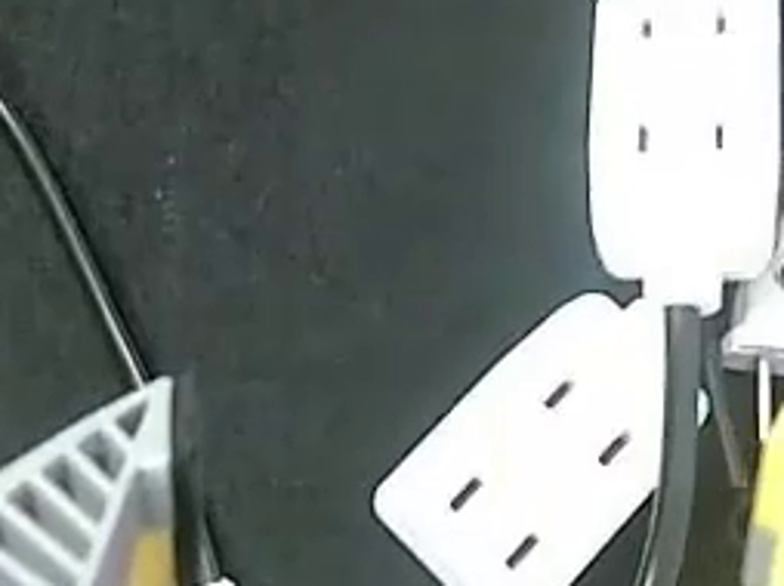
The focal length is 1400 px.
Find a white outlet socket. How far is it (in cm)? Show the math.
Position in the image: (538, 467)
Endpoints: (436, 576), (662, 339)
Size in the image = sqrt((662 - 436)^2 + (576 - 339)^2) = 327 px
Real size: about 5.1 cm
Depth = focal length * real size / size in the image = 1400 * 5.1 / 327 = 21.8 cm
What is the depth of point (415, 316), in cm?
23.8
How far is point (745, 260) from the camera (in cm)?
22.5
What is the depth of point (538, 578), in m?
0.209
